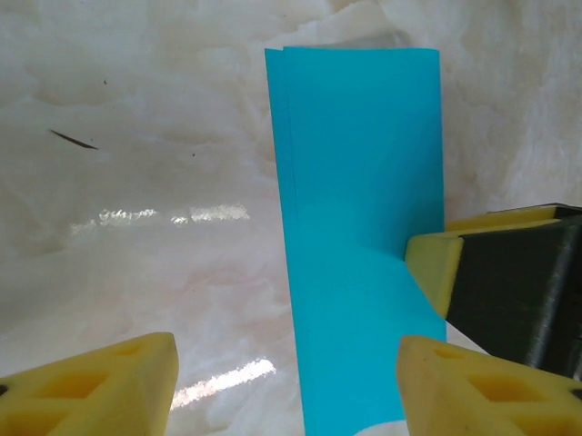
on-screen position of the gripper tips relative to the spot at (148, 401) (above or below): Above
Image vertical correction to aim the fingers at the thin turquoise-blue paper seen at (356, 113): Up
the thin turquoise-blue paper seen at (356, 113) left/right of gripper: Right
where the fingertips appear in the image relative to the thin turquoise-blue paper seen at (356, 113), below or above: Below
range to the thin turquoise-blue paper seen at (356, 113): 170 millimetres
